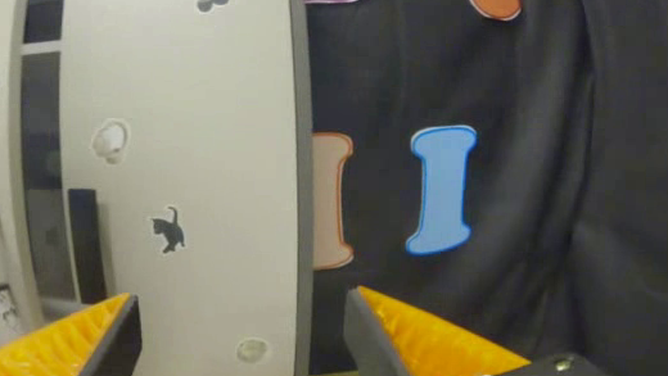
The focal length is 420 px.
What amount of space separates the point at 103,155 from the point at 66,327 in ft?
1.05

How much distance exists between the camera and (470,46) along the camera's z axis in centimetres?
83.2

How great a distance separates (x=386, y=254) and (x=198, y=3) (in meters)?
0.68

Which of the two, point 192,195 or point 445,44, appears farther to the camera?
point 445,44

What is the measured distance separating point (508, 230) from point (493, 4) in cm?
58.7

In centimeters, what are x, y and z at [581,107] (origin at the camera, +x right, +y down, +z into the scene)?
(64.6, -19.6, 90.9)

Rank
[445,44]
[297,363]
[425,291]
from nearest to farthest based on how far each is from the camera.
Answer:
[297,363], [445,44], [425,291]

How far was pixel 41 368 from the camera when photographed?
8.5 cm

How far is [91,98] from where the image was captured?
0.37 m

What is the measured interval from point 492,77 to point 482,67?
36 millimetres

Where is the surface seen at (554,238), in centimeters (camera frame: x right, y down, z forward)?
(57.7, 16.4, 96.6)

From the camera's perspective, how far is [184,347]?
1.400 feet

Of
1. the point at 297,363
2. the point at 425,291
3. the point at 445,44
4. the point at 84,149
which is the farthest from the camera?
the point at 425,291

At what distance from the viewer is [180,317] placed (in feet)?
1.38

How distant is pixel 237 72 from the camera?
0.39 m

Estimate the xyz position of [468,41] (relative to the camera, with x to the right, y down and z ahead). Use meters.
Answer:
(0.311, -0.345, 0.827)

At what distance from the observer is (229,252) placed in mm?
414

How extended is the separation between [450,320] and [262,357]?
2.133 ft

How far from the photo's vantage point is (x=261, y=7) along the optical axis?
1.244 ft

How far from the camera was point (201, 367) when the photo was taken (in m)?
0.43

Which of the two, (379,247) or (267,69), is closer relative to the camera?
(267,69)

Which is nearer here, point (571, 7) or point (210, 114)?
point (210, 114)

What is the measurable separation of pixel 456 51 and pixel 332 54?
283 mm
